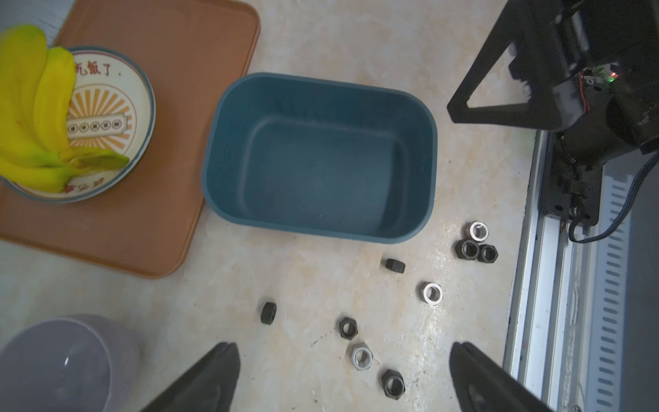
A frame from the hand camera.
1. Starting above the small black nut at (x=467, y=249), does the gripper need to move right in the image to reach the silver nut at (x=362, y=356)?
no
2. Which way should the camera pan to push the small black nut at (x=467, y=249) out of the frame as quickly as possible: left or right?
left
